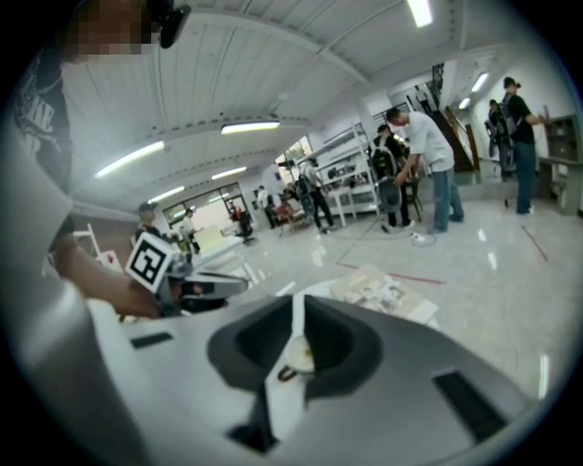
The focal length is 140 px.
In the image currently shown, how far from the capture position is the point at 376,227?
221.0 centimetres

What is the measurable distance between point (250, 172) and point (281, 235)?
123.67 inches

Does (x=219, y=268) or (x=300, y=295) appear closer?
(x=300, y=295)

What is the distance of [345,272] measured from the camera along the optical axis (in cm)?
149.3

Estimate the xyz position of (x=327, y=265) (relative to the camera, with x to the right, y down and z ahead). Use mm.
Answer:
(428, 485, 1776)

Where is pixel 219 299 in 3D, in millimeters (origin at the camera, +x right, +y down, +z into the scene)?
(-145, 134, 221)

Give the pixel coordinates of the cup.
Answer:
[297,355]

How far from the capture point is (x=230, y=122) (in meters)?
2.155

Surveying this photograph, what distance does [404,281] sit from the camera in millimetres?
1012

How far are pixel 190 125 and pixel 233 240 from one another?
232.3 cm

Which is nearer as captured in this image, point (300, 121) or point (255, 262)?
point (255, 262)

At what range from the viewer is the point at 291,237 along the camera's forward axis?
138.12 inches

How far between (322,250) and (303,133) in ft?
11.944

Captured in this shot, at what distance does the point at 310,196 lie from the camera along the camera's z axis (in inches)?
107.22

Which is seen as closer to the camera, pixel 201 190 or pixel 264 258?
pixel 264 258

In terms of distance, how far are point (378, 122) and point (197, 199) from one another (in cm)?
988.2

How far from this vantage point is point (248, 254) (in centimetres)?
346.3

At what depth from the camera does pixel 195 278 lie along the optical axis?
189mm
